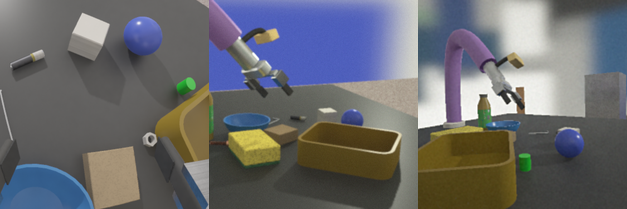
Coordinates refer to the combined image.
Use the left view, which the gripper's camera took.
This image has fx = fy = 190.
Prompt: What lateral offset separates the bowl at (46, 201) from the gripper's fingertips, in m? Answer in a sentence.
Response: The horizontal offset in the image from the tool tip to the bowl at (46, 201) is 0.043 metres to the left.

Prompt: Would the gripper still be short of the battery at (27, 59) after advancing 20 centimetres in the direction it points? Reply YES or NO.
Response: NO.

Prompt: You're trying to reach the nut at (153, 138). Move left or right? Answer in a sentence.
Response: To line up with the nut at (153, 138), the gripper must shift right.

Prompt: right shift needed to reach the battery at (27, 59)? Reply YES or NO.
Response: NO.

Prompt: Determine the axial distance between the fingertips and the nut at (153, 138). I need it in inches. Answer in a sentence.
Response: The gripper's remaining advance to be level with the nut at (153, 138) is 4.0 inches.

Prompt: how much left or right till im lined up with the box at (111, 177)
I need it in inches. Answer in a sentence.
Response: With respect to the gripper tips, the lateral displacement of the box at (111, 177) is 1.0 inches to the right.

